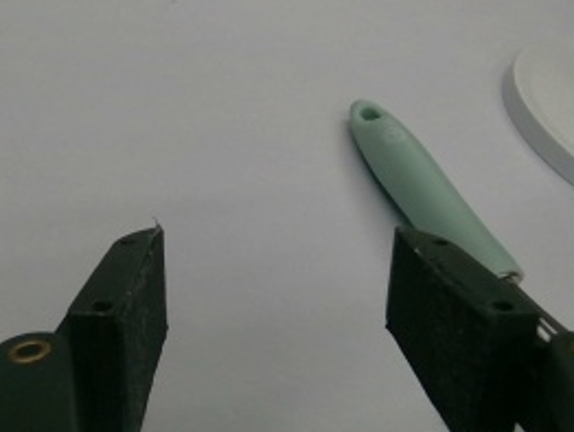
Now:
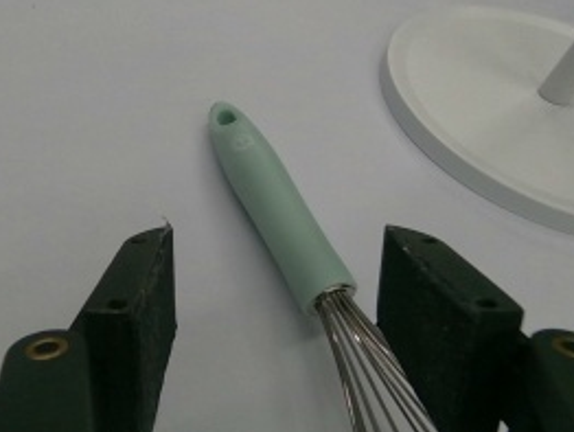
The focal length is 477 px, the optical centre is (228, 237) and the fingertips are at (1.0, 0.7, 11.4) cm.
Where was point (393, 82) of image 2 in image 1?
[522, 101]
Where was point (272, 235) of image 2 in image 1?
[428, 223]
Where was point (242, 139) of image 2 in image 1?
[394, 132]
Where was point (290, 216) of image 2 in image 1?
[449, 205]
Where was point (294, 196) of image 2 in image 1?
[450, 188]
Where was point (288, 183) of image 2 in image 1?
[442, 176]
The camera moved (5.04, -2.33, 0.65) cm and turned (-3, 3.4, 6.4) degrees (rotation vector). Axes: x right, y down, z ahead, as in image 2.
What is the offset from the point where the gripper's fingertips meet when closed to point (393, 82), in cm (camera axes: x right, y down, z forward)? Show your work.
Same point in image 1: (522, 101)
Lens distortion: small
With the camera's turn undone = (522, 101) rotated by (3, -3.4, -6.4) degrees = (471, 48)
Parallax in x = 471 − 393 = 78 px
Pixels from centre = 471 − 228 = 243 px
Depth = (focal length × move right − pixels from centre × move ahead) / parallax = (477 × 5.04 − 243 × 0.65) / 78 = (2404.08 − 157.95) / 78 = 2246.13 / 78 = 28.8 cm
Right of the camera = (x − centre x) × depth / focal length = (393 − 228) × 28.8 / 477 = 10.0 cm
Down from the camera = (y − centre y) × depth / focal length = (82 − 237) × 28.8 / 477 = -9.4 cm
From the fingertips = (right, down, depth) − fingertips = (10.0, -9.4, 28.8) − (1.0, 0.7, 11.4) = (9.0, -10.1, 17.4) cm
Between the fingers? no
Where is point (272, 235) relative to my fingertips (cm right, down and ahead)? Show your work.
Same point in image 1: (428, 223)
Lens distortion: small
With the camera's turn undone = (428, 223) rotated by (3, -3.4, -6.4) degrees = (392, 178)
Parallax in x = 392 − 272 = 120 px
Pixels from centre = 392 − 228 = 164 px
Depth = (focal length × move right − pixels from centre × move ahead) / parallax = (477 × 5.04 − 164 × 0.65) / 120 = (2404.08 − 106.6) / 120 = 2297.48 / 120 = 19.1 cm
Right of the camera = (x − centre x) × depth / focal length = (272 − 228) × 19.1 / 477 = 1.8 cm
Down from the camera = (y − centre y) × depth / focal length = (235 − 237) × 19.1 / 477 = -0.1 cm
From the fingertips = (right, down, depth) − fingertips = (1.8, -0.1, 19.1) − (1.0, 0.7, 11.4) = (0.8, -0.8, 7.7) cm
Between the fingers? no
